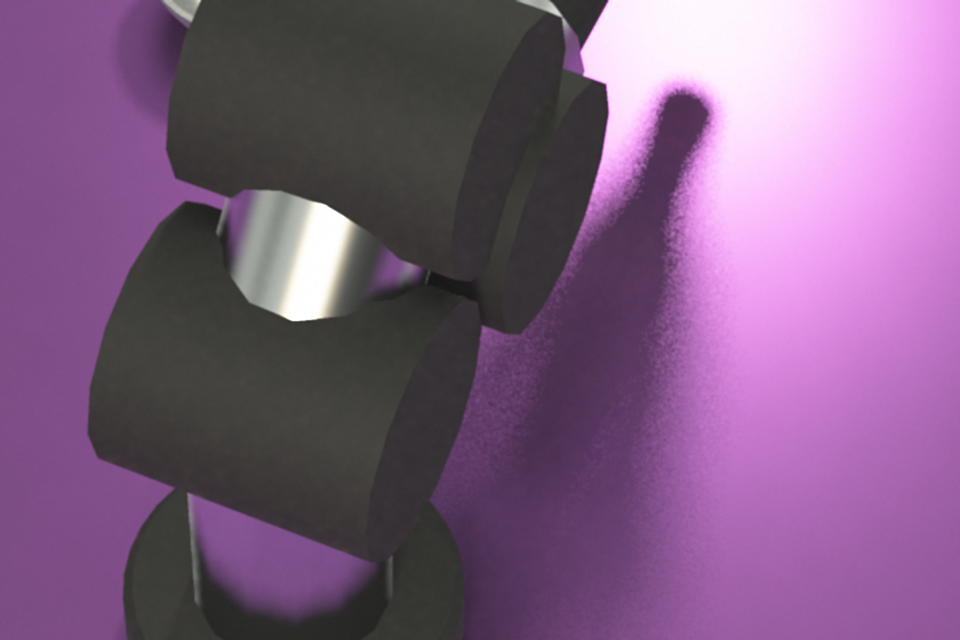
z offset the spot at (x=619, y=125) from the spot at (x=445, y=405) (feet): 1.0
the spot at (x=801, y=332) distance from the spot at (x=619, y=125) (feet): 0.5
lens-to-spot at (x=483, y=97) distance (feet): 4.5
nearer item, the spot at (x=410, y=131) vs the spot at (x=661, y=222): spot at (x=410, y=131)
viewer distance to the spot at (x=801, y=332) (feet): 5.6
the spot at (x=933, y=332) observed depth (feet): 5.6
